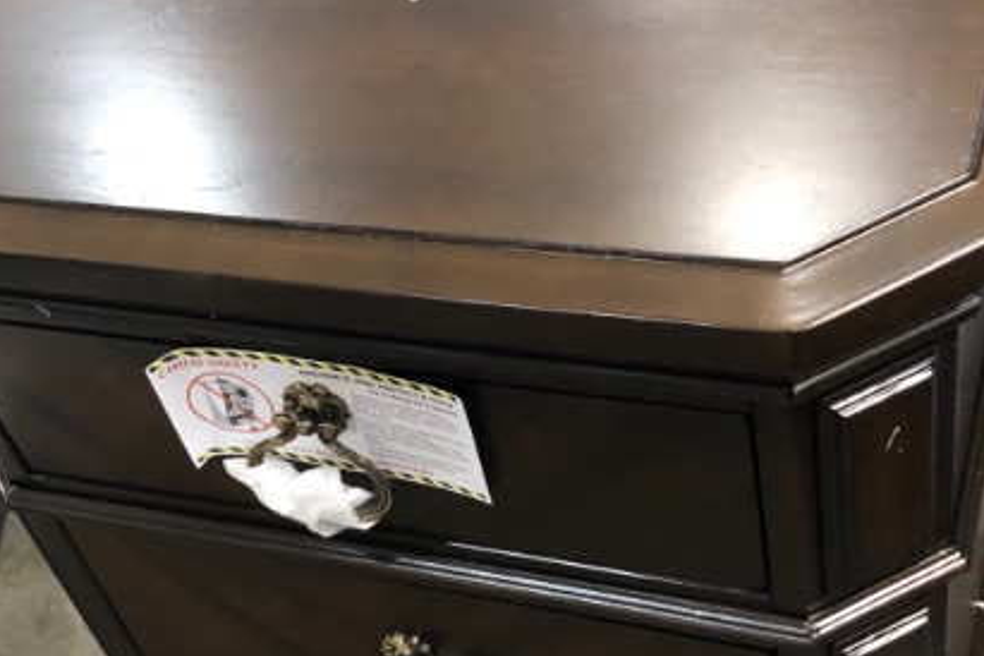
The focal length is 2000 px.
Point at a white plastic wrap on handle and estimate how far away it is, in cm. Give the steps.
Location: (305, 494)
Edges: (223, 463), (374, 520)
Size in pixels = sqrt((374 - 223)^2 + (520 - 463)^2) = 161 px
Real size ≈ 8.3 cm
Distance = focal length * real size / size in pixels = 2000 * 8.3 / 161 = 103.1 cm
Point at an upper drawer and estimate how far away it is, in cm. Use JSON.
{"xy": [520, 436], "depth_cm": 96.0}
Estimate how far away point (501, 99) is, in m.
0.956
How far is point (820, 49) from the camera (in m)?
0.932
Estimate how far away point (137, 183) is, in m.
0.975
